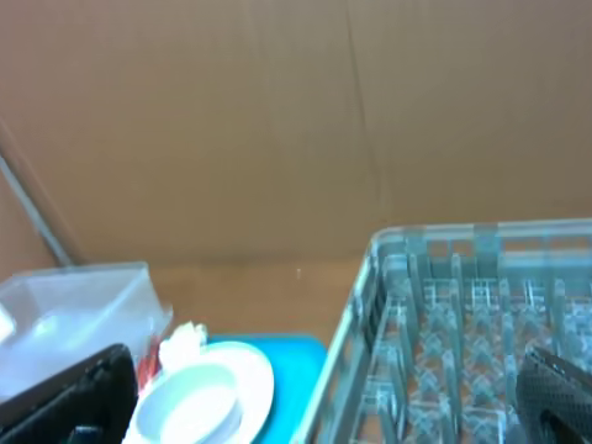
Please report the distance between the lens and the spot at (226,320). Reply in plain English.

About 66.2 centimetres from the camera.

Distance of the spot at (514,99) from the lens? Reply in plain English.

The spot at (514,99) sits about 51.7 centimetres away.

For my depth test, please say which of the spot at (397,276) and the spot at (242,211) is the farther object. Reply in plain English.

My answer is the spot at (242,211).

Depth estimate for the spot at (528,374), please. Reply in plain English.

It's about 8.7 centimetres away.

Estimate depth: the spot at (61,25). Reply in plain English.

Estimated at 69.7 centimetres.

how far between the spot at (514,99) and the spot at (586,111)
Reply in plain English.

Around 9.1 centimetres, point to point.

